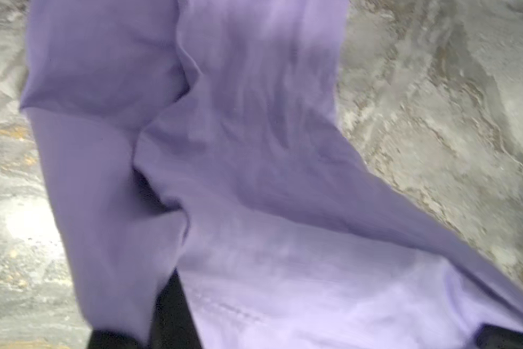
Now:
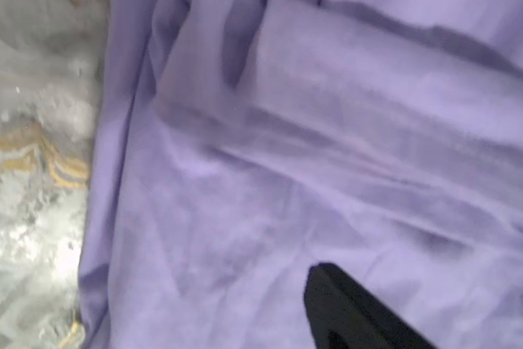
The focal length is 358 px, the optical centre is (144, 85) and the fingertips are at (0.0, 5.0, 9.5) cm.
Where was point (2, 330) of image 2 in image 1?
[5, 91]
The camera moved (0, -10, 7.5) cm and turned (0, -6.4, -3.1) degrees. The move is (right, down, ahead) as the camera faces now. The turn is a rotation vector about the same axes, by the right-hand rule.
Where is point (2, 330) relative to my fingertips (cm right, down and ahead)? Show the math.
Same point in image 1: (5, 91)
Lens distortion: small
With the camera's turn undone = (5, 91) rotated by (0, 6.4, 3.1) degrees = (49, 85)
Parallax in y = 85 - 330 = -245 px
Pixels from centre = 85 - 85 = 0 px
Depth = (focal length × move down - pixels from centre × move ahead) / parallax = (358 × (-10) - 0 × 7.5) / (-245) = (-3580 - 0) / (-245) = -3580 / (-245) = 14.6 cm
Right of the camera ≈ -5.8 cm
Down from the camera ≈ 9.4 cm
From the fingertips = (right, down, depth) - fingertips = (-5.8, 9.4, 14.6) - (0.0, 5.0, 9.5) = (-5.8, 4.4, 5.1) cm
Between the fingers? no
